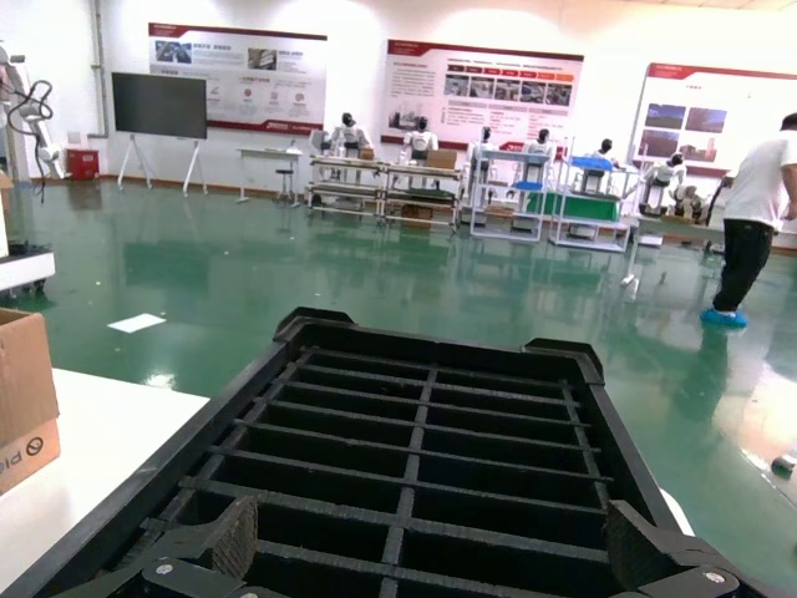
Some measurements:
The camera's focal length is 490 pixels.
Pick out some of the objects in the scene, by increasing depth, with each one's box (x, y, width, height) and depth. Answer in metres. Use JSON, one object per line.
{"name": "metal workbench", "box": [4, 309, 782, 289], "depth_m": 0.384}
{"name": "brown cardboard box", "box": [0, 309, 60, 186], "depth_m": 0.480}
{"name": "white paper sheet", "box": [108, 314, 58, 20], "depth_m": 2.646}
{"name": "wall poster", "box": [633, 64, 164, 112], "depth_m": 5.426}
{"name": "metal workbench", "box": [549, 157, 90, 96], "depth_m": 5.504}
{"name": "brown cardboard box", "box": [426, 150, 31, 19], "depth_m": 5.769}
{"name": "metal workbench", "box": [382, 164, 80, 65], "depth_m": 5.937}
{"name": "wall poster", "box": [382, 40, 202, 110], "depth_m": 5.951}
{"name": "metal workbench", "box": [469, 151, 81, 92], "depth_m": 5.958}
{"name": "brown cardboard box", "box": [401, 204, 32, 25], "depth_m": 6.052}
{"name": "metal workbench", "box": [306, 156, 81, 62], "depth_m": 6.082}
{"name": "black display screen", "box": [112, 72, 95, 68], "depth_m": 6.149}
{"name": "wall poster", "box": [149, 24, 177, 111], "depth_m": 6.220}
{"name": "red box", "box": [66, 150, 32, 31], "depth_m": 6.288}

